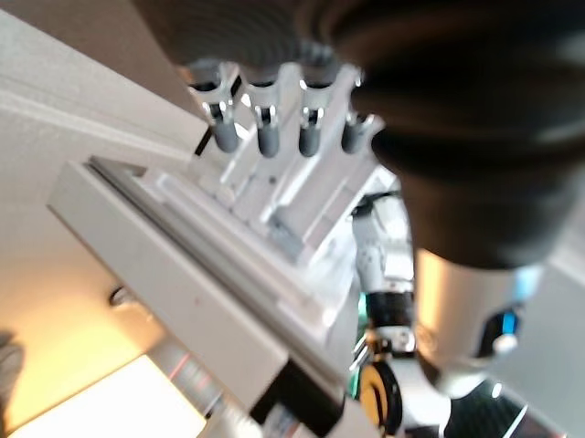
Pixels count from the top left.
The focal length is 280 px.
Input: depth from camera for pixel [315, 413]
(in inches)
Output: 6 inches.
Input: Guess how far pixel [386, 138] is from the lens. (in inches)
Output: 3 inches.
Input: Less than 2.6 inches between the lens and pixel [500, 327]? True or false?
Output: False.
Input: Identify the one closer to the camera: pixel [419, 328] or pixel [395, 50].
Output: Pixel [395, 50].
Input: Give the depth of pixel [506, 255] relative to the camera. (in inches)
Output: 3 inches.
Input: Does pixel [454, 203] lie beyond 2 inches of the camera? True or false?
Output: True.
